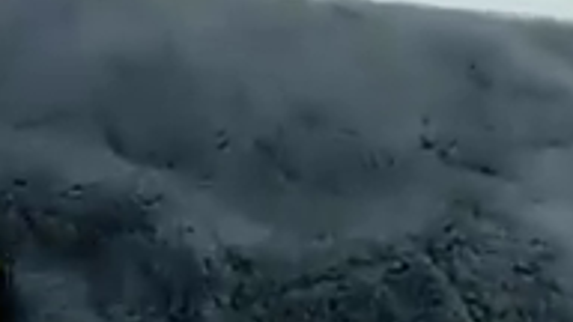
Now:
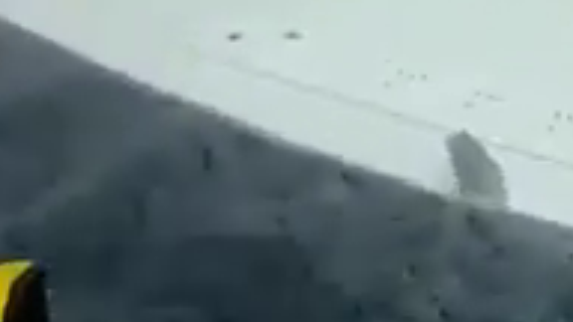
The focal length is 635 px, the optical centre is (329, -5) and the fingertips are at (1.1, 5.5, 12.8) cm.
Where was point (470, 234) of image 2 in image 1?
[338, 18]
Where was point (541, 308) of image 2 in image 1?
[424, 64]
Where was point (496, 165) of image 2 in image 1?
out of view
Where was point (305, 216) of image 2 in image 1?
[171, 31]
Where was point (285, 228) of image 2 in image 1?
[152, 43]
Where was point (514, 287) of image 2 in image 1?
[393, 52]
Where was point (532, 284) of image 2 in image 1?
[411, 47]
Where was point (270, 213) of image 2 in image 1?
[136, 35]
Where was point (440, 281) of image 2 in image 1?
[316, 58]
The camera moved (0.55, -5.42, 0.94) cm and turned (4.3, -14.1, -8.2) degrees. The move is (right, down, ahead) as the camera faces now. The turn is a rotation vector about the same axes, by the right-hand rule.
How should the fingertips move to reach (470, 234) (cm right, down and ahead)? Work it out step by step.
Same point in image 1: (338, 18)
Lens distortion: too large to triangulate
Depth by eye ≈ 21.1 cm
Right of the camera ≈ 5.0 cm
Down from the camera ≈ 8.5 cm
From the fingertips = (right, down, depth) − fingertips = (5.0, 8.5, 21.1) − (1.1, 5.5, 12.8) = (3.9, 3.0, 8.3) cm
Between the fingers? no
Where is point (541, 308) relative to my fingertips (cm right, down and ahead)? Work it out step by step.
Same point in image 1: (424, 64)
Lens distortion: too large to triangulate
Depth by eye ≈ 17.4 cm
Right of the camera ≈ 6.7 cm
Down from the camera ≈ 9.9 cm
From the fingertips = (right, down, depth) − fingertips = (6.7, 9.9, 17.4) − (1.1, 5.5, 12.8) = (5.6, 4.4, 4.6) cm
Between the fingers? no
